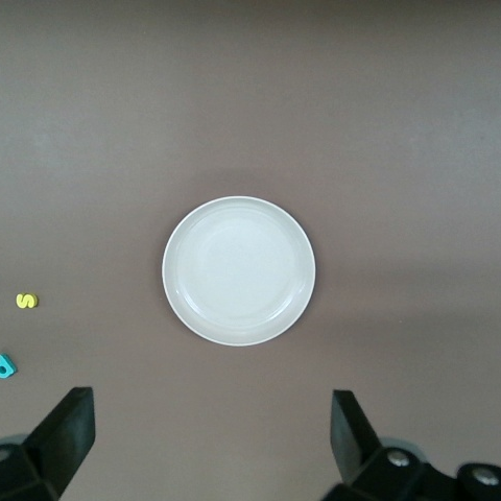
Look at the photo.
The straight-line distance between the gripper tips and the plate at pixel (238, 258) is 37.9 cm.
